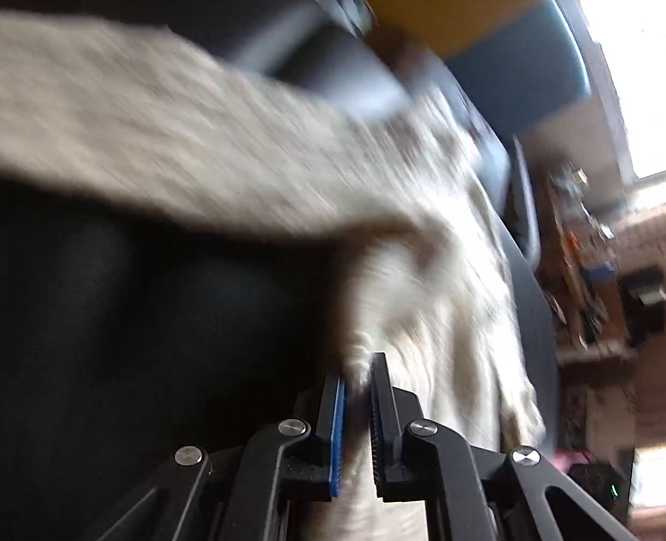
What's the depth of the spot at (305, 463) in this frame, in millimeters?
That's 73 millimeters.
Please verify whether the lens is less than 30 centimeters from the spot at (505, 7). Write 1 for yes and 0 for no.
0
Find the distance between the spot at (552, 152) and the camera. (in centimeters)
Looks like 124.3 centimeters.
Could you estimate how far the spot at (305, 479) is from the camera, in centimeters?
Roughly 6.5 centimeters.
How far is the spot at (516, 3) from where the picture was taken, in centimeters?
I'd estimate 59.8 centimeters.
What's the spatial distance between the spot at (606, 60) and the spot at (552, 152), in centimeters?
That's roughly 54.1 centimeters.
